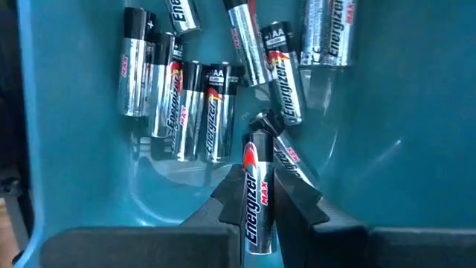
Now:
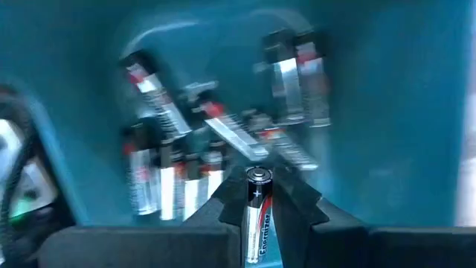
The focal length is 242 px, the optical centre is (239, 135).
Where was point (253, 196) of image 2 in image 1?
moved
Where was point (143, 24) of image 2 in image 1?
out of view
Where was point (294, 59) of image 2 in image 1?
out of view
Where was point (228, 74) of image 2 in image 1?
out of view
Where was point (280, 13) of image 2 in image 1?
out of view
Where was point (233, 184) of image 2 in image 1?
on the gripper
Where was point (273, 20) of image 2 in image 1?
out of view
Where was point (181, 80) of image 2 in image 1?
out of view
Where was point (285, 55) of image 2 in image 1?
out of view
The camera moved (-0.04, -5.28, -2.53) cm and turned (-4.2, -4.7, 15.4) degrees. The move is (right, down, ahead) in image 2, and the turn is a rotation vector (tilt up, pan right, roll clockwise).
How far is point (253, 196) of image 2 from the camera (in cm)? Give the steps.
Same point in image 1: it moved, so can't triangulate
Estimated depth ~ 9.7 cm
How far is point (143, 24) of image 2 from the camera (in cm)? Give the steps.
Same point in image 1: out of view, so can't triangulate
Estimated depth ~ 12.4 cm
